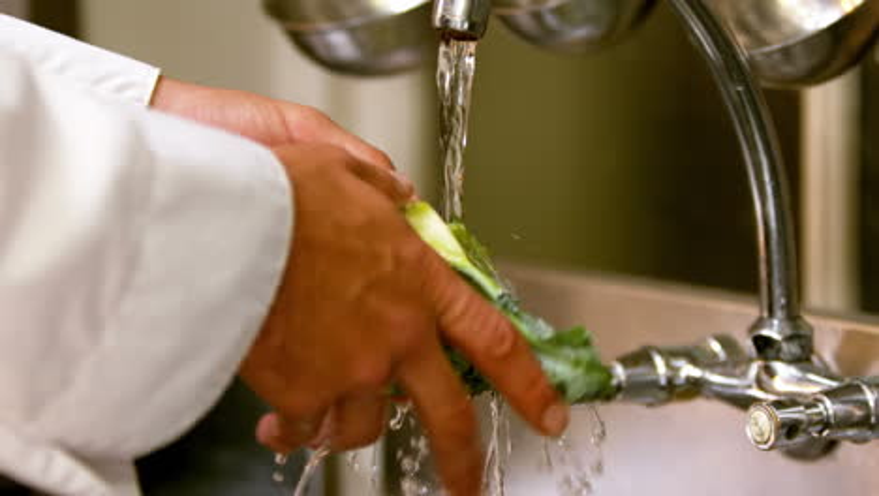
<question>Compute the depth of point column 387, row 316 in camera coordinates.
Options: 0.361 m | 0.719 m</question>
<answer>0.719 m</answer>
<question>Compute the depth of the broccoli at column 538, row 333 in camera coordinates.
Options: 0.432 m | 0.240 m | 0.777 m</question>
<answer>0.777 m</answer>
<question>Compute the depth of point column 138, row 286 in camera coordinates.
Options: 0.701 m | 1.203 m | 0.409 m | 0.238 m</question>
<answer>0.701 m</answer>
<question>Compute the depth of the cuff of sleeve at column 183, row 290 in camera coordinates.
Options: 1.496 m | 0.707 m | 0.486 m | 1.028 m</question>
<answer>0.707 m</answer>
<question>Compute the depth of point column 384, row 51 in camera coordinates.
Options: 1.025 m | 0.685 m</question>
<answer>1.025 m</answer>
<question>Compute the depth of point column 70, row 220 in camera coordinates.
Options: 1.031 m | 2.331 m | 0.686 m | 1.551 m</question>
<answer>0.686 m</answer>
